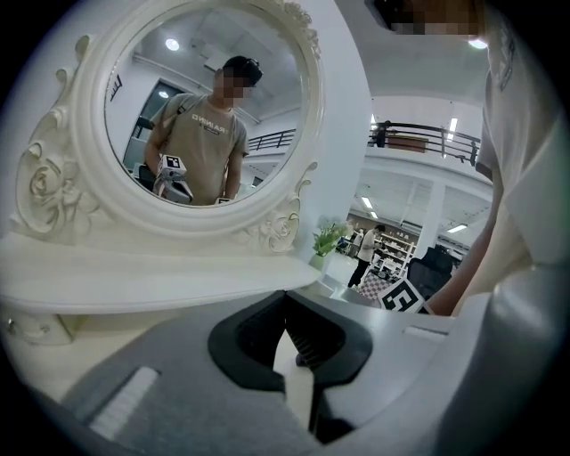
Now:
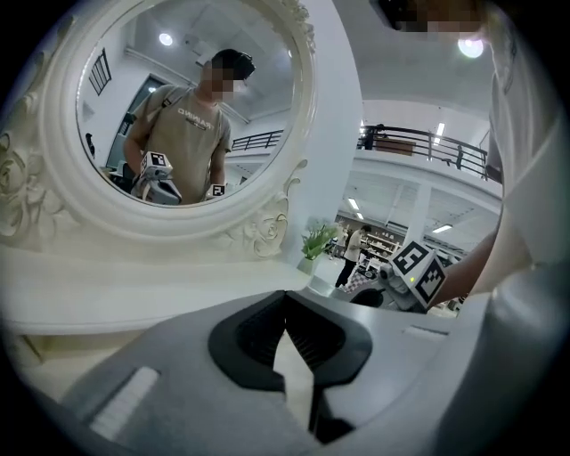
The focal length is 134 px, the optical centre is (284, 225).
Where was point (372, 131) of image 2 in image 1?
[384, 128]
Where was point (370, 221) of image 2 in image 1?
[385, 220]
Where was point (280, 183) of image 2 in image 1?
[293, 184]
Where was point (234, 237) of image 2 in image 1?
[251, 233]
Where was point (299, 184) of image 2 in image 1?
[310, 185]
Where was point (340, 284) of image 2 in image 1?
[353, 284]
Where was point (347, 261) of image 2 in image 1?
[361, 261]
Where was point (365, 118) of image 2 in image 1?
[376, 115]
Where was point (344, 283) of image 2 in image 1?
[357, 283]
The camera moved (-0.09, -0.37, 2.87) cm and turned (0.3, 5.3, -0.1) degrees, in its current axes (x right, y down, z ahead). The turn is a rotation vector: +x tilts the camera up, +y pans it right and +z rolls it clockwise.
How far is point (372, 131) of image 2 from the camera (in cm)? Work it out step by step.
Match in image 1: (384, 128)
Lens distortion: too large to triangulate
Depth by eye ≈ 266.8 cm
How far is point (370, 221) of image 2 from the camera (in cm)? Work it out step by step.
Match in image 1: (385, 220)
Lens distortion: too large to triangulate
Depth by eye ≈ 497.8 cm
